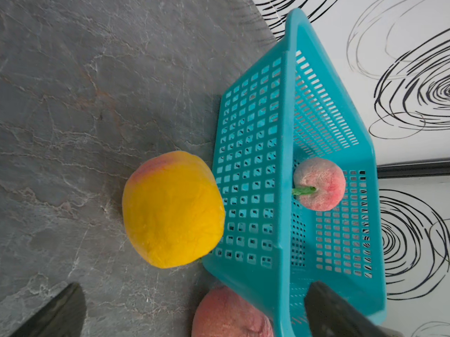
Query: What left-right shift would put the TCP in line with the teal basket seen at (288,113)? Measure in centimetres.
Result: right 7.1 cm
Query: Robot, how far forward along the gripper's pointing direction is the teal basket seen at (288,113) from your fingertips? Measure in centimetres.
Result: 10.9 cm
